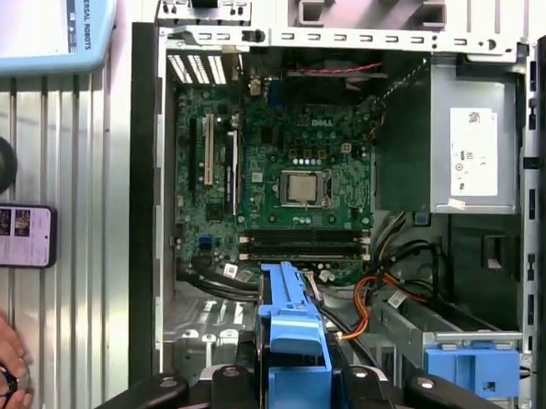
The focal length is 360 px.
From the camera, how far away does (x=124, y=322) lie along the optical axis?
1.529 ft

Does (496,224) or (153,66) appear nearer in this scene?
(153,66)

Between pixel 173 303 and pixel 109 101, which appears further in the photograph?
pixel 109 101

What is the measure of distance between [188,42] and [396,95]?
230mm

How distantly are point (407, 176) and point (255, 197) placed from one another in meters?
0.181

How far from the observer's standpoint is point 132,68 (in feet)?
0.967

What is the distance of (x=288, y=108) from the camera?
1.501 feet

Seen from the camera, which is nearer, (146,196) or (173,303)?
(146,196)

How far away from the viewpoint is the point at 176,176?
0.451 m

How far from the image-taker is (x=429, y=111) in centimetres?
32.6

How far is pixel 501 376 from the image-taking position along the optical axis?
1.026 ft

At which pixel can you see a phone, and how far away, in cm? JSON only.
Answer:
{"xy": [10, 238], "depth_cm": 44.5}

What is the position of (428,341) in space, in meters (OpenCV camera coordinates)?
(0.136, 0.120, 0.319)

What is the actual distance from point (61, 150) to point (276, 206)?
28.7 centimetres

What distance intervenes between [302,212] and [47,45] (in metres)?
0.373

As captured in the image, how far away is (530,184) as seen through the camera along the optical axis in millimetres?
317

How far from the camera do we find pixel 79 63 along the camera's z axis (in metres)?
0.429

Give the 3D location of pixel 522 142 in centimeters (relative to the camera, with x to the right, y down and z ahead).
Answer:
(21.9, -5.4, 31.9)
